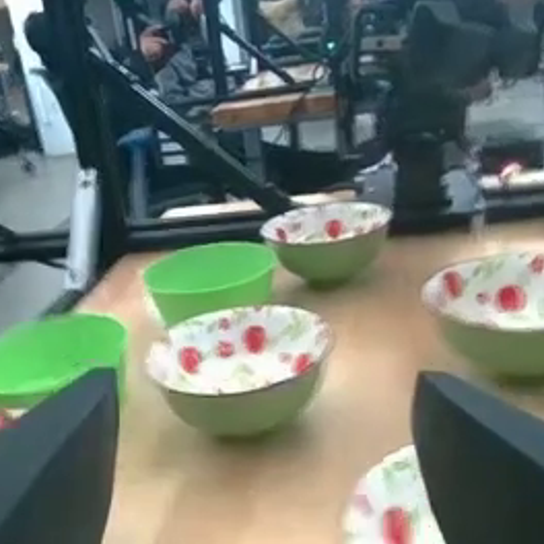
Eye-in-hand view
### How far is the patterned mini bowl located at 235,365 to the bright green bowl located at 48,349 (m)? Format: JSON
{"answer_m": 0.143}

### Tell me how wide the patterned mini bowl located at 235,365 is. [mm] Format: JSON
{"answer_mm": 116}

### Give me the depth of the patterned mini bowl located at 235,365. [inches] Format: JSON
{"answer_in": 18.8}

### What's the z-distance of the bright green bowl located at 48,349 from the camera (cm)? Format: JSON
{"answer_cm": 50.4}

